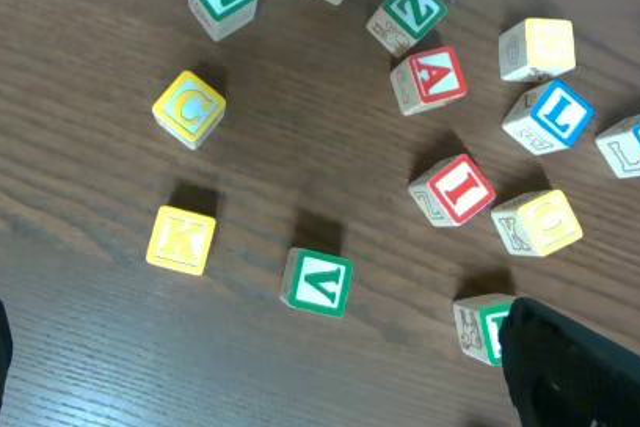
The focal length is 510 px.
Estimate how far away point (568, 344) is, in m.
0.074
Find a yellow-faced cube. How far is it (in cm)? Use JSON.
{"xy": [182, 228], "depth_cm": 26.3}
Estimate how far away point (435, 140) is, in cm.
31.5
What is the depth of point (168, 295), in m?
0.286
